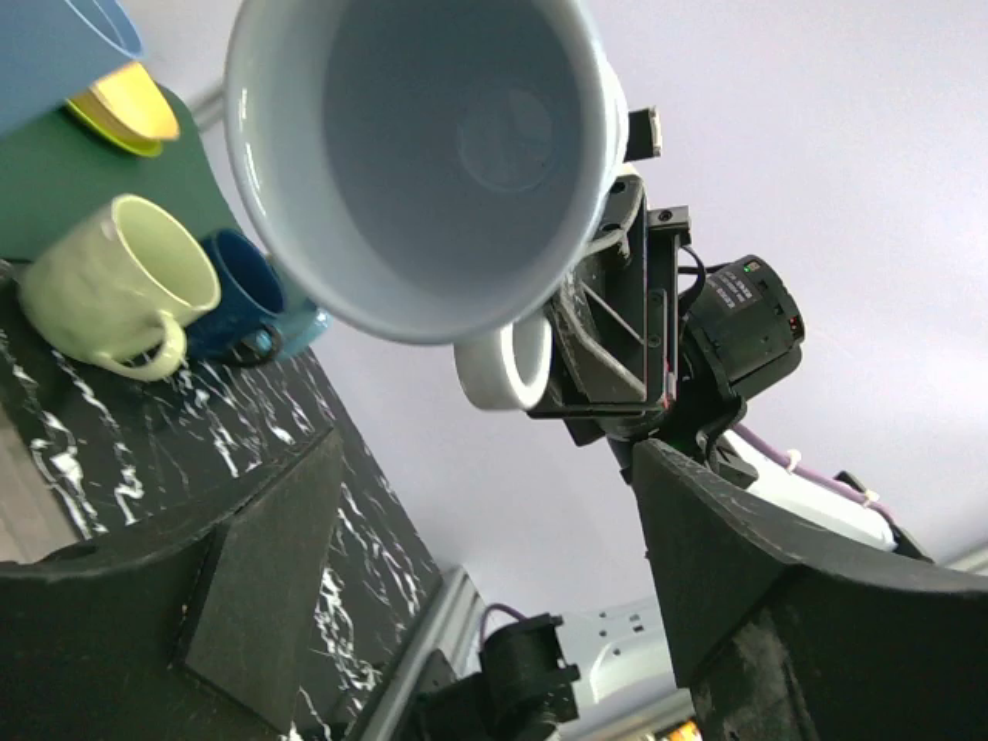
true width of the cream ceramic mug at (x=115, y=292) - 4.6 inches
nearest pick (the cream ceramic mug at (x=115, y=292), the pale grey ceramic mug at (x=426, y=147)) - the pale grey ceramic mug
true distance the cream ceramic mug at (x=115, y=292) to the pale grey ceramic mug at (x=426, y=147) - 12.2 inches
